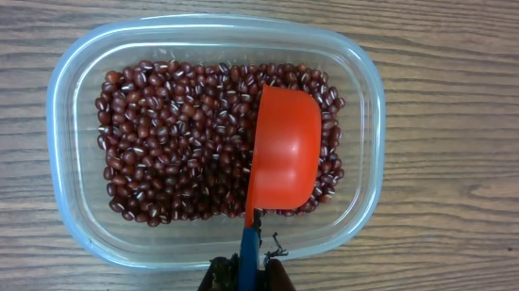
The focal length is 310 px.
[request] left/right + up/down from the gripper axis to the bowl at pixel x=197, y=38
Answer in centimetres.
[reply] Left: 3 cm and up: 7 cm.
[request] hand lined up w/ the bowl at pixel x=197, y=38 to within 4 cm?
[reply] Nope.
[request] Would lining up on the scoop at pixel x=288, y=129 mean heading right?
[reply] Yep.
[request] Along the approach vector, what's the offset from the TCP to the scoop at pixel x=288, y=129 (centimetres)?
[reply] 6 cm.
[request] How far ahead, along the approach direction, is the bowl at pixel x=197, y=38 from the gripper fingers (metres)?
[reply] 0.08 m.
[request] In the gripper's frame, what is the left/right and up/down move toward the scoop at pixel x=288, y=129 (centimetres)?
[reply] Right: 1 cm and up: 3 cm.
